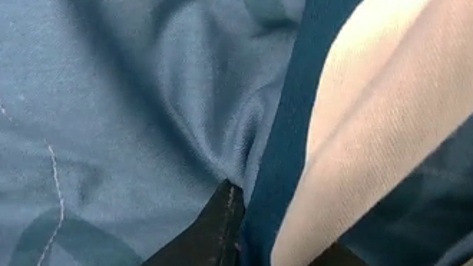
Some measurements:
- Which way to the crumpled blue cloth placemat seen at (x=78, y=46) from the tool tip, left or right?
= left
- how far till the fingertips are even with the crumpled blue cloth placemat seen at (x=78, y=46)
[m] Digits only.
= 0.028
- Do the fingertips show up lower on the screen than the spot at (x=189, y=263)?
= no
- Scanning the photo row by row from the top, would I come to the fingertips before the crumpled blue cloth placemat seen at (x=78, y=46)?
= no
